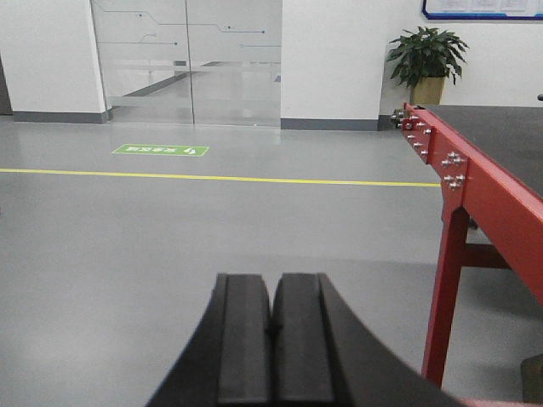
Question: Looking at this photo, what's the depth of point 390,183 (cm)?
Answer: ~280 cm

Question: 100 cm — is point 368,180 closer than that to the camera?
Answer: no

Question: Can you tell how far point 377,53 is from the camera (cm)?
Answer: ~378 cm

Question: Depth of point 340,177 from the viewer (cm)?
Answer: ~290 cm

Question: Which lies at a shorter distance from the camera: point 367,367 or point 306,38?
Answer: point 367,367

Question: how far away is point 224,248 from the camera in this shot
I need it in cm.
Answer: ~202 cm

